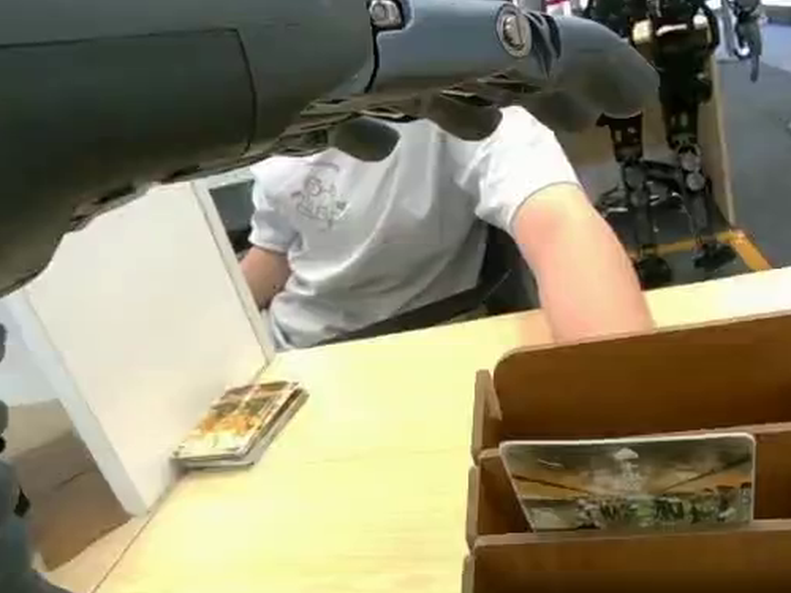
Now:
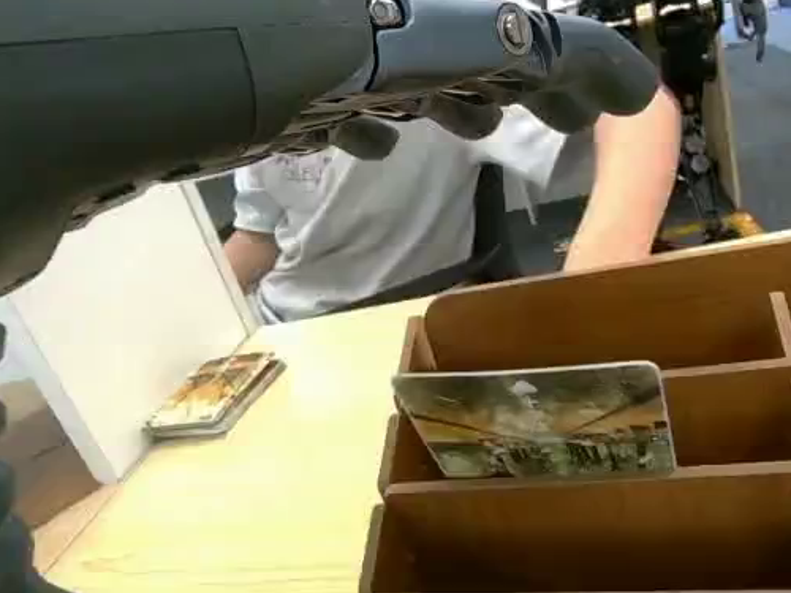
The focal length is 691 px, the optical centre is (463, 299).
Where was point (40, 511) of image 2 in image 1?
[72, 542]
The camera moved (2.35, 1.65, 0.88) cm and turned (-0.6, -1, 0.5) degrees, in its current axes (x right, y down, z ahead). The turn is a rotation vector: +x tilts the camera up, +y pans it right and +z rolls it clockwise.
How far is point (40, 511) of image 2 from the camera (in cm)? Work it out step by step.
Same point in image 1: (72, 542)
Lens distortion: small
Corrected for the turn = (72, 542) rotated by (0.6, 1, -0.5) degrees = (91, 535)
Disparity in x = 91 - 40 = 51 px
Pixels from centre = 91 - 463 = -372 px
Depth = (focal length · move right - pixels from centre · move ahead) / disparity = (691 · 2.35 - (-372) · 0.88) / 51 = (1623.85 - (-327.36)) / 51 = 1951.21 / 51 = 38.3 cm
